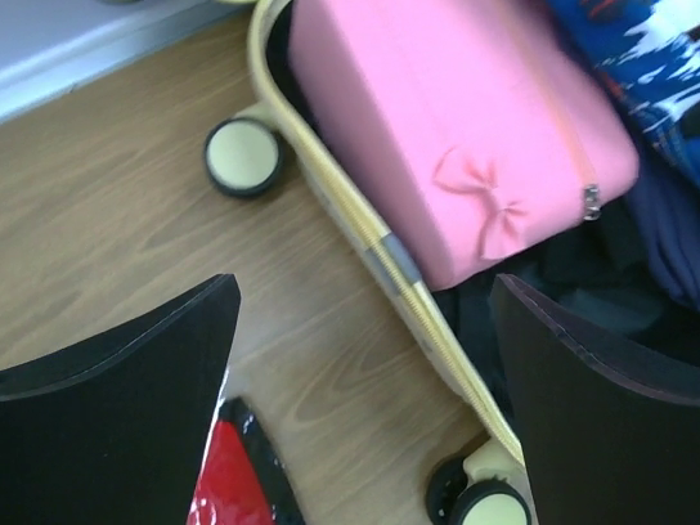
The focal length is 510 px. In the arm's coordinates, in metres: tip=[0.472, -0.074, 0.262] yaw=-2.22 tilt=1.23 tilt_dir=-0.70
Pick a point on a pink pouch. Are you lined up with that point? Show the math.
Pink pouch: pixel (457, 101)
Going straight down, the gripper lands at: (331, 357)
Error right in the picture ≈ 0.057 m
Error up in the picture ≈ 0.121 m
Picture right, in the arm's axes = (cos(yaw), sin(yaw)) = (cos(-2.22), sin(-2.22)) = (-0.605, -0.797)
Picture up, in the arm's axes = (-sin(yaw), cos(yaw)) = (0.797, -0.605)
Move = error right × picture right + error up × picture up = 0.057 × (-0.605, -0.797) + 0.121 × (0.797, -0.605) = (0.062, -0.119) m
New position = tip + move = (0.472, -0.074) + (0.062, -0.119) = (0.534, -0.193) m
Length of the move = √(0.062² + (-0.119)²) = 0.134 m
Lined up (within 0.02 m)? 0.134 ≥ 0.02, so no
